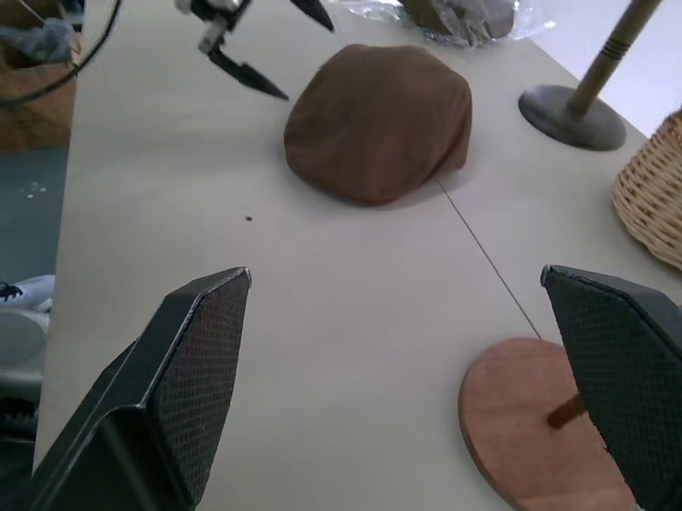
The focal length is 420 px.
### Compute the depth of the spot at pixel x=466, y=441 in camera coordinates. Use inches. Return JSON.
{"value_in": 11.8}

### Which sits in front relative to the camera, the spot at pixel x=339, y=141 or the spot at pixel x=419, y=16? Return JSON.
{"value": "spot at pixel x=339, y=141"}

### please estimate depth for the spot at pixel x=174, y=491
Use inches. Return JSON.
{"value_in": 2.5}

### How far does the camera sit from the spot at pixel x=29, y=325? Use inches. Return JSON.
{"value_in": 18.3}

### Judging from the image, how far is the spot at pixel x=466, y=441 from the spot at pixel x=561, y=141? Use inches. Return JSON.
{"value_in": 18.2}

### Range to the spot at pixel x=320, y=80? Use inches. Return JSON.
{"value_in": 18.0}

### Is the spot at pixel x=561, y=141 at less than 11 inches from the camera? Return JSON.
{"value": false}

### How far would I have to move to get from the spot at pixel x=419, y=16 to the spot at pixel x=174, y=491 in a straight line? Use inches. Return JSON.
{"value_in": 31.1}

